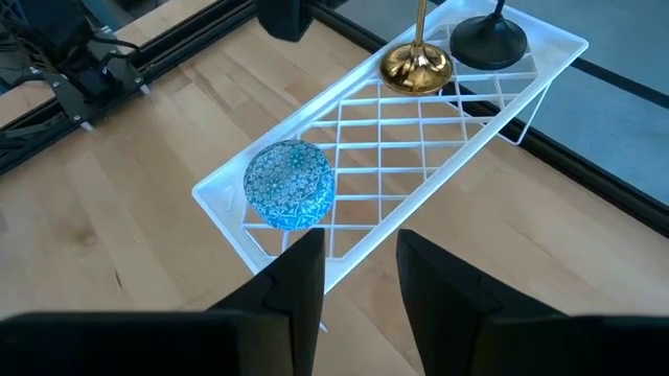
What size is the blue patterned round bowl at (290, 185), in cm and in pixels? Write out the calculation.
True span: about 6.5 cm
Edges: (289, 140), (289, 230)
Apparent span = 230 - 140 = 90 px
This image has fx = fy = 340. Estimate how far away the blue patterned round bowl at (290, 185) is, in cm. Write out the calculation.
Distance from the camera = focal length * true span / apparent span = 340 * 6.5 / 90 = 24.6 cm
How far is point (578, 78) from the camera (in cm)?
150.2
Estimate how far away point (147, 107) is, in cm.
55.2
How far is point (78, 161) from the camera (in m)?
0.512
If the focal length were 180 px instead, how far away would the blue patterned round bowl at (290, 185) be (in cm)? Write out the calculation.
Distance from the camera = focal length * true span / apparent span = 180 * 6.5 / 90 = 13.0 cm
